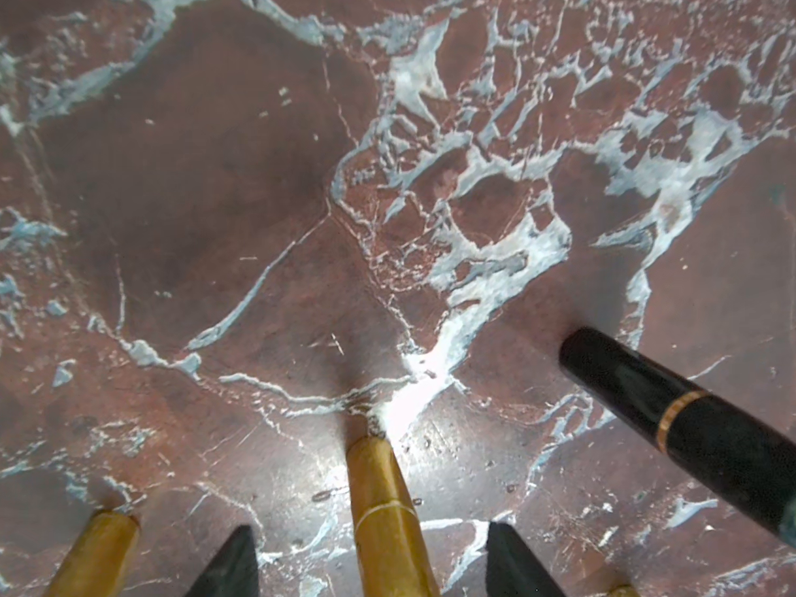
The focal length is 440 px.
What's the distance from the claw tips to the upright gold metal lipstick tube?
0.02 m
